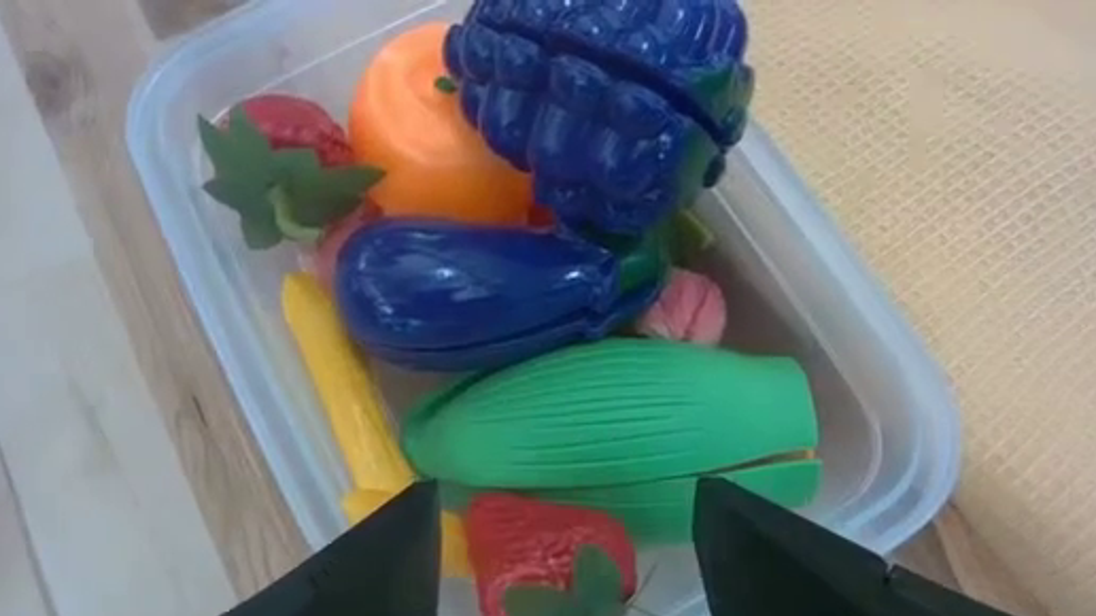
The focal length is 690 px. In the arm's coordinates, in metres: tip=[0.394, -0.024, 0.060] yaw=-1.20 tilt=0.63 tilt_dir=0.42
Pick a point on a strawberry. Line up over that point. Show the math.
Strawberry: pixel (551, 551)
Where the gripper would land: (564, 515)
Gap right in the image ≈ -0.003 m
Gap up in the image ≈ -0.007 m
Image right, in the arm's axes = (cos(yaw), sin(yaw)) = (cos(-1.20), sin(-1.20)) = (0.362, -0.932)
Image up, in the arm's axes = (-sin(yaw), cos(yaw)) = (0.932, 0.362)
Move = gap right × image right + gap up × image up = -0.003 × (0.362, -0.932) + (-0.007) × (0.932, 0.362) = (-0.008, 0.000) m
Target = tip + move = (0.394, -0.024) + (-0.008, 0.000) = (0.386, -0.024) m
Length of the move = √((-0.008)² + 0.000²) = 0.008 m
Lined up before moving (within 0.02 m)? 0.008 < 0.02, so yes
